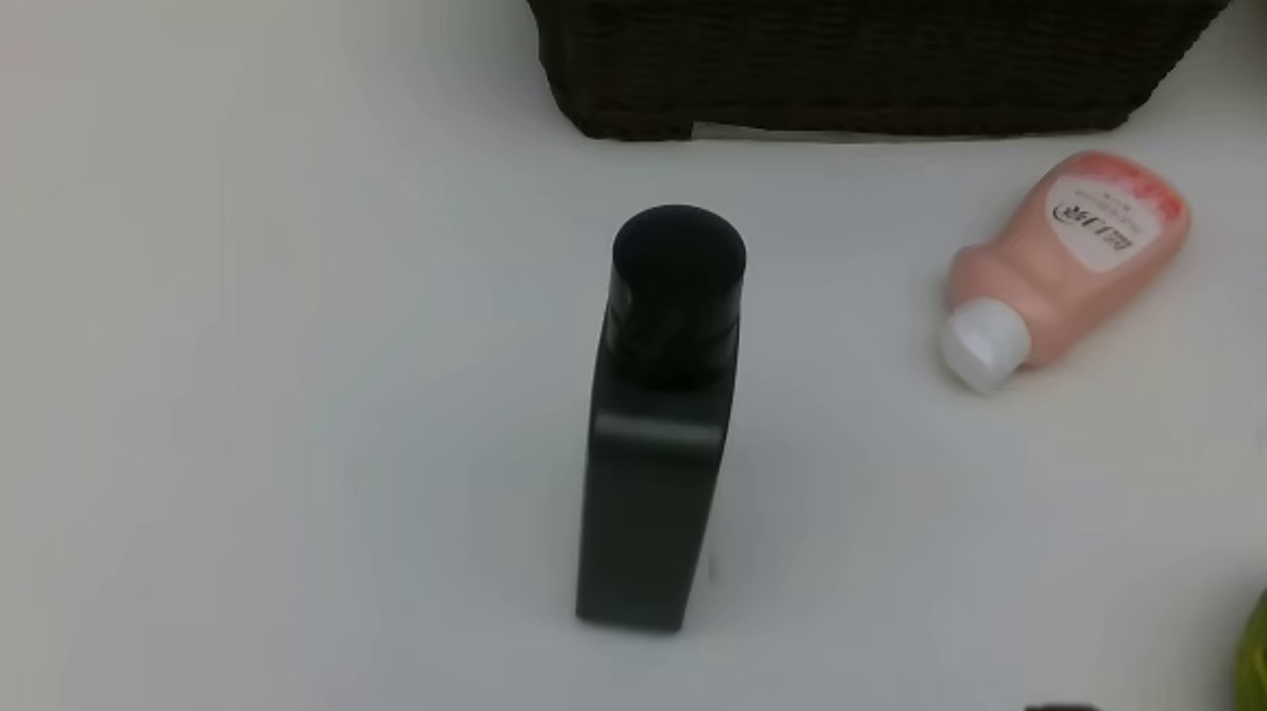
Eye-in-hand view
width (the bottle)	1.3 inches
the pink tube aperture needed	1.9 inches
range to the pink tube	18.3 inches
